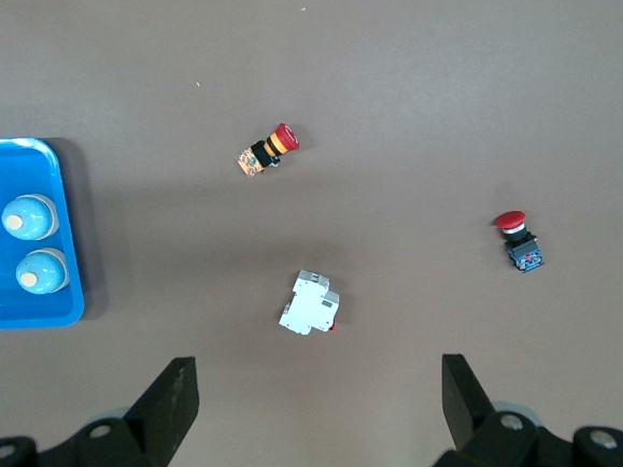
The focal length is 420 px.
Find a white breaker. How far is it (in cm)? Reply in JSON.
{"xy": [314, 306], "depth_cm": 56.5}
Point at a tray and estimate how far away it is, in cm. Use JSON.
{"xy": [29, 166], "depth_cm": 56.8}
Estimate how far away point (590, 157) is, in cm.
55.2
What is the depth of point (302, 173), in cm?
56.5
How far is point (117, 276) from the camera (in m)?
0.599
